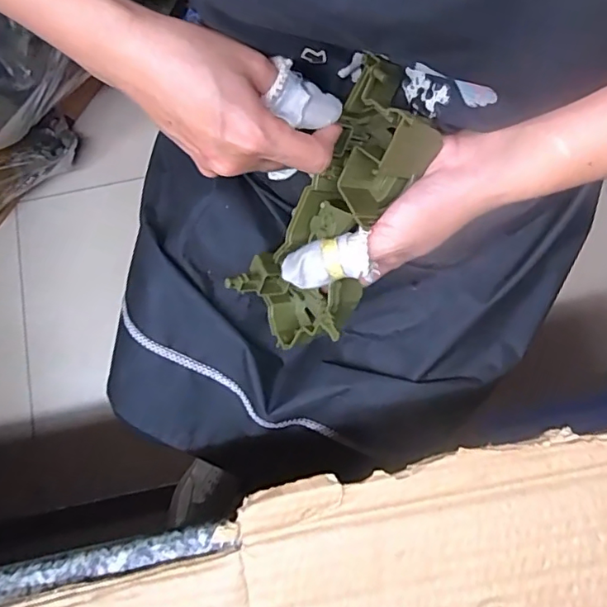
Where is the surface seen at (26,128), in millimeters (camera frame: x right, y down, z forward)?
(-453, -293, 834)

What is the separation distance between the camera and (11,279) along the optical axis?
1128mm

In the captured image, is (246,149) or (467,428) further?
(467,428)

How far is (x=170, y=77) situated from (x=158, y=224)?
0.770 feet

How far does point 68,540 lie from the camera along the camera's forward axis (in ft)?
2.861

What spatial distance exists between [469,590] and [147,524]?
2.110 ft

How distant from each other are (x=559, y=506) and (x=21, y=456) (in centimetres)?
103.7

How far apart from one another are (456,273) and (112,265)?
892 mm

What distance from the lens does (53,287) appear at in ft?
3.497

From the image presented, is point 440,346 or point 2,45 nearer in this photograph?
point 440,346

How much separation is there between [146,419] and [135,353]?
0.058m

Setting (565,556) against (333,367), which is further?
(333,367)

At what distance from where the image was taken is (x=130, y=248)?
1150 millimetres

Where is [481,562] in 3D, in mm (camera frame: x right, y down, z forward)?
(94, 132, 293)

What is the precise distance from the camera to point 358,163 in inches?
11.10

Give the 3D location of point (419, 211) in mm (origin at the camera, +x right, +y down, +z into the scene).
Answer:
(62, -51, 268)

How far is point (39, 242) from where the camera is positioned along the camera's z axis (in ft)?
3.462

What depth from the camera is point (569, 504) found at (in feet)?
0.956

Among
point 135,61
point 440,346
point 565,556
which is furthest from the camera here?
point 440,346

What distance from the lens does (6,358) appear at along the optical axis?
1.122 metres

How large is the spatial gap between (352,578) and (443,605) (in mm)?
48

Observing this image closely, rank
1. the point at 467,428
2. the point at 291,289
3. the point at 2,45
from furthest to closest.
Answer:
the point at 467,428 → the point at 2,45 → the point at 291,289

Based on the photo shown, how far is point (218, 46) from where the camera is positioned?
22.9 cm
